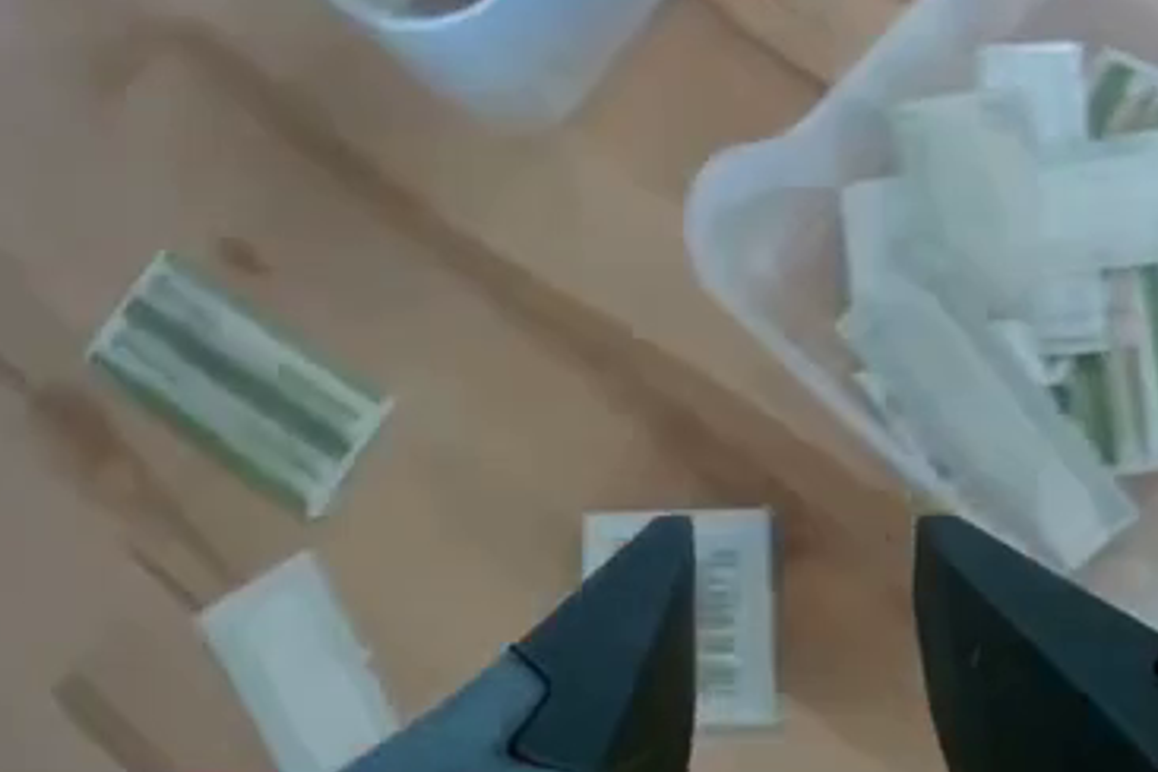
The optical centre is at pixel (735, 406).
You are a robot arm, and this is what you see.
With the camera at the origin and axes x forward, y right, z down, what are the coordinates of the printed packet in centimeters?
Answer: (27.4, -0.1, 5.7)
